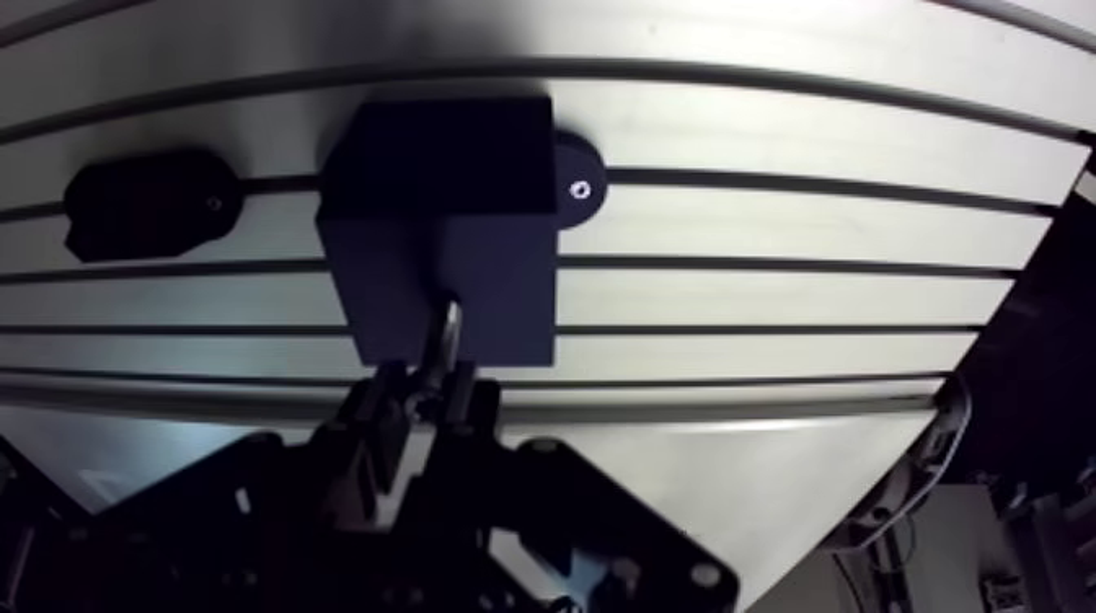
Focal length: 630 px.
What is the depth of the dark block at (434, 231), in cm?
19.5
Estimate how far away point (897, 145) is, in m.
0.234
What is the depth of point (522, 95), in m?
0.224
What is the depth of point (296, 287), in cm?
30.3
